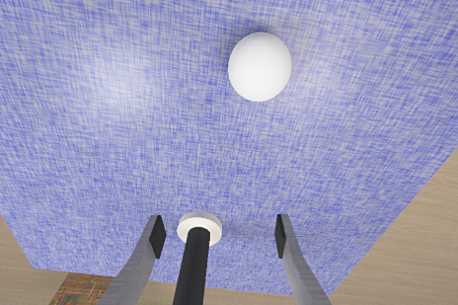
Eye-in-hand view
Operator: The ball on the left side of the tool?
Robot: No.
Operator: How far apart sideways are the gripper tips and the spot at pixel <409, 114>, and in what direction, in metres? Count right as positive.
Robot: +0.261
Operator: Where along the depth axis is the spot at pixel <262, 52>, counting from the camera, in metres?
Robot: 0.226
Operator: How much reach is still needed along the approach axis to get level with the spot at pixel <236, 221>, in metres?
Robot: 0.220
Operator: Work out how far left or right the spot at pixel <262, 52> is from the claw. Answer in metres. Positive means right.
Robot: +0.037
